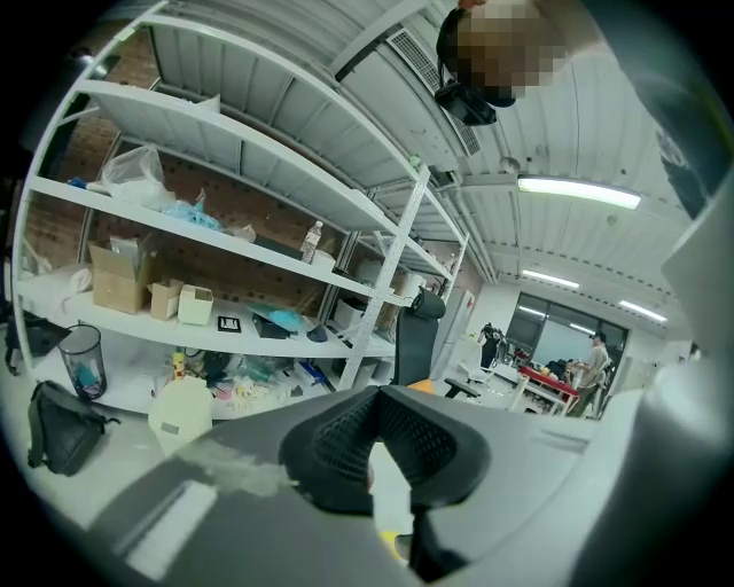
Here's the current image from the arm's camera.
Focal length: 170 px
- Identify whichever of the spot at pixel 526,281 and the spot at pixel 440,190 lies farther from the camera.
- The spot at pixel 526,281.
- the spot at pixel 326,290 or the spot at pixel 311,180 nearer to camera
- The spot at pixel 311,180.
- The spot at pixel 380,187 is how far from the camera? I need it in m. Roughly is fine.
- About 1.3 m.
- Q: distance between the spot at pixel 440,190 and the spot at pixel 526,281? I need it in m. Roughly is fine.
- About 3.8 m.
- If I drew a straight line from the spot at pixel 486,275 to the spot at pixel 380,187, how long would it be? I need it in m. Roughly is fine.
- About 3.8 m.
